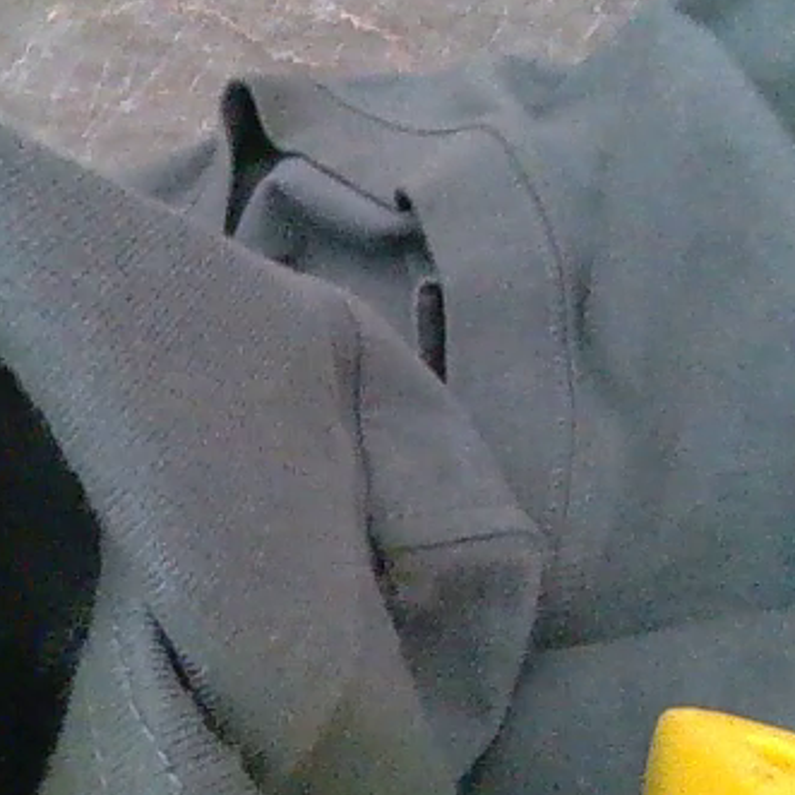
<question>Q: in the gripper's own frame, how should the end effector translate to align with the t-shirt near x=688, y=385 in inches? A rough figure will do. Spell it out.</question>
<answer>right by three inches, up by zero inches</answer>
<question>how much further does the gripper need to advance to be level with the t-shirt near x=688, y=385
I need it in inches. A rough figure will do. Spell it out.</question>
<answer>three inches</answer>
